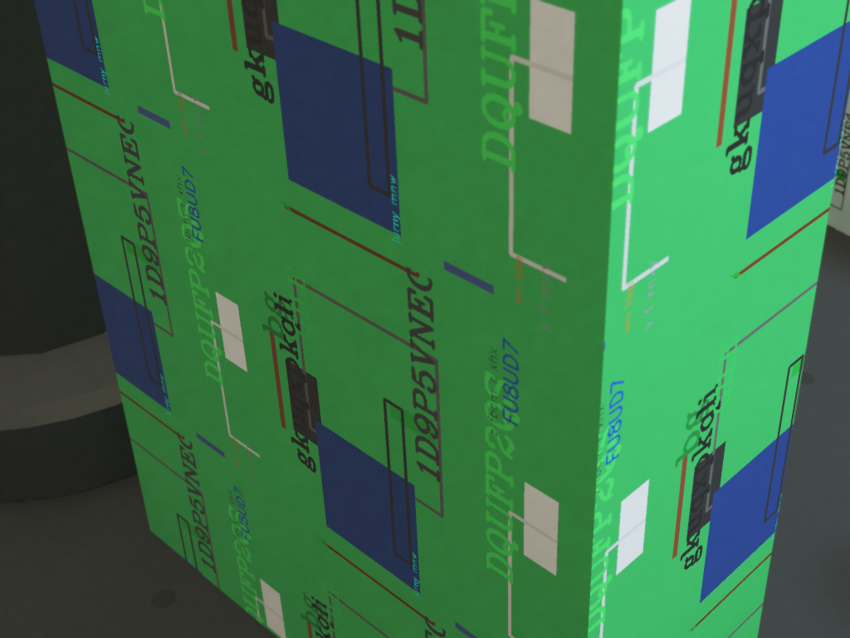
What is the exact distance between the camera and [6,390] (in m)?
0.37

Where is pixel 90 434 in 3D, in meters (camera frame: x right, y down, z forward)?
(-0.097, 0.033, 0.375)

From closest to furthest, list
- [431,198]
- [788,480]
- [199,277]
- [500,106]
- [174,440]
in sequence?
[500,106] → [431,198] → [199,277] → [174,440] → [788,480]

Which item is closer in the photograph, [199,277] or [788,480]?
[199,277]

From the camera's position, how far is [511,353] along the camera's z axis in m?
0.21

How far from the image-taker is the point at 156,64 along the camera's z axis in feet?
0.84

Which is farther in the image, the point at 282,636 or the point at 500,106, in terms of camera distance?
the point at 282,636

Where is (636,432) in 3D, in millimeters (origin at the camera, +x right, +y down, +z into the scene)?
(35, 19, 216)

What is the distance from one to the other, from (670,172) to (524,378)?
1.74 inches

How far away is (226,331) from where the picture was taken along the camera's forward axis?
284mm

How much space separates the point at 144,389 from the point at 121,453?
0.195ft

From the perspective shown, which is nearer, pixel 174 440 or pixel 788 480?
pixel 174 440

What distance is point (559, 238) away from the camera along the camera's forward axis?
19.3 centimetres

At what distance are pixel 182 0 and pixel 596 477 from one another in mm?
115

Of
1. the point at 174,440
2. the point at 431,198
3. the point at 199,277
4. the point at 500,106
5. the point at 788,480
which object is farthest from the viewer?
the point at 788,480

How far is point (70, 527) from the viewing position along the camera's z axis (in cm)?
37.7

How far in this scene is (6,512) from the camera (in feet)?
1.26

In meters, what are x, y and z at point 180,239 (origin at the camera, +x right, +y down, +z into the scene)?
(-0.053, -0.017, 0.281)

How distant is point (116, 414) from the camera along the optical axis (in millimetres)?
375

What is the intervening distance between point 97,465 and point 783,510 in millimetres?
200

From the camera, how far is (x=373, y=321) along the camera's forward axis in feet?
0.79

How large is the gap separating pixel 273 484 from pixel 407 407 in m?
0.07

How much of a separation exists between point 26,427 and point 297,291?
146 mm
